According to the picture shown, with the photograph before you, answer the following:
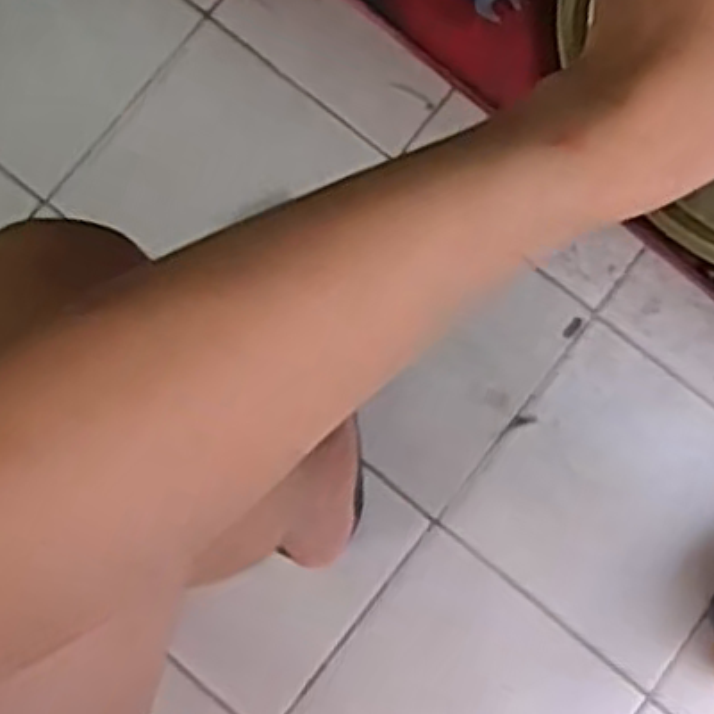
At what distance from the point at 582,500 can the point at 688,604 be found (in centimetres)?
10.5

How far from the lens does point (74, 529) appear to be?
0.29 metres

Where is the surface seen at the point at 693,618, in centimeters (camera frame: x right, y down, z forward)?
(24.9, 19.1, 82.7)

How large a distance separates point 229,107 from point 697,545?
51.3 centimetres

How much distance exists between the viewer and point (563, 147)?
28.8cm

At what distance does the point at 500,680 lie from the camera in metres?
0.86

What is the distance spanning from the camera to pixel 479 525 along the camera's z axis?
86.3cm

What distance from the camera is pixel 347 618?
86.5 centimetres

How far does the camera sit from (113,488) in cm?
28.5

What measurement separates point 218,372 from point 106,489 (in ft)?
0.13

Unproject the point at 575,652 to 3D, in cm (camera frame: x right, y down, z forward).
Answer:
(16.5, 21.9, 85.1)

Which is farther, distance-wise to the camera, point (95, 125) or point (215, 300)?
point (95, 125)

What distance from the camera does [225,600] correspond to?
2.804ft

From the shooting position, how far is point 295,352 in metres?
0.28

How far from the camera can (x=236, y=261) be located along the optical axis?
284 mm

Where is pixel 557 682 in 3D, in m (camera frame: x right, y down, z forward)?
(0.152, 0.240, 0.852)

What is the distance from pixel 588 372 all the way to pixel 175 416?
0.60 m

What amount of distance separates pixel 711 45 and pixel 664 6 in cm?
1.8

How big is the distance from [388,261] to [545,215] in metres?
0.04

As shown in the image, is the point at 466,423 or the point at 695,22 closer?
the point at 695,22

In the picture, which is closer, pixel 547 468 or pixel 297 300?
pixel 297 300
